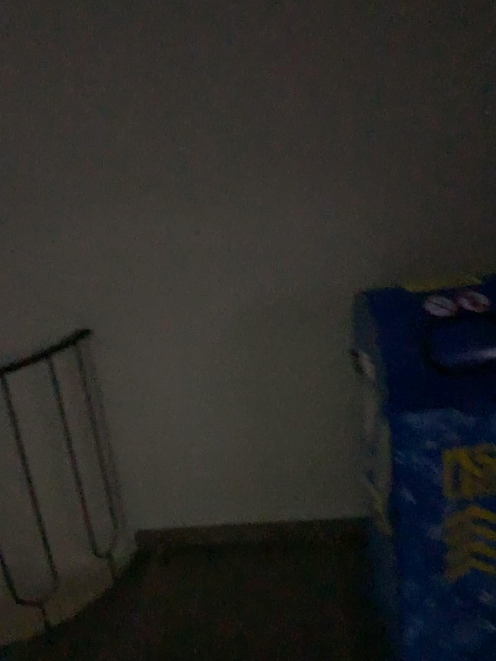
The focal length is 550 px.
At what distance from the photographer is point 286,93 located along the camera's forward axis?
5.53ft

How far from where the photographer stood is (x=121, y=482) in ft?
7.08

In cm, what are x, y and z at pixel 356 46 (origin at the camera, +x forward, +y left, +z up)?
(165, -33, 82)

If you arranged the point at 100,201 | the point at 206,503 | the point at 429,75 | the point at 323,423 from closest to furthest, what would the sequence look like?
1. the point at 429,75
2. the point at 100,201
3. the point at 323,423
4. the point at 206,503

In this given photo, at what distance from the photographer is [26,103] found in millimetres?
1757

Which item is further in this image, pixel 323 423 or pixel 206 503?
pixel 206 503

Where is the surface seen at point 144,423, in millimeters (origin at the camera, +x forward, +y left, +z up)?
(2064, 380, -373)

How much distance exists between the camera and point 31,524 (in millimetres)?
2258

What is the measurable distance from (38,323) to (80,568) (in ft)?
3.46

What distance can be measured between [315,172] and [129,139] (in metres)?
0.60

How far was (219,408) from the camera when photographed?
6.62 feet

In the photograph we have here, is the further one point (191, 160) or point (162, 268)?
point (162, 268)

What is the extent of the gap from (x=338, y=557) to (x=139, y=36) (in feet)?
6.10

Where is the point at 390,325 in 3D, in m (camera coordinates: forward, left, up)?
(1.23, -0.32, 0.00)

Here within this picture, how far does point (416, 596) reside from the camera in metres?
1.45

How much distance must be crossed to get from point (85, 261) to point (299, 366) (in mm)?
823

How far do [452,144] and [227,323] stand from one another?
2.98 ft

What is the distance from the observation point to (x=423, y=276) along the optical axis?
1815 mm

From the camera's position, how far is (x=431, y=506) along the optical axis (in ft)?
4.13

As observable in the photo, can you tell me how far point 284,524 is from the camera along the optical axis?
213cm

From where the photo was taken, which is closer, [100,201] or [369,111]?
[369,111]

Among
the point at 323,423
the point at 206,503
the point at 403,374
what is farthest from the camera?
the point at 206,503

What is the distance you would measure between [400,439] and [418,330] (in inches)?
11.2
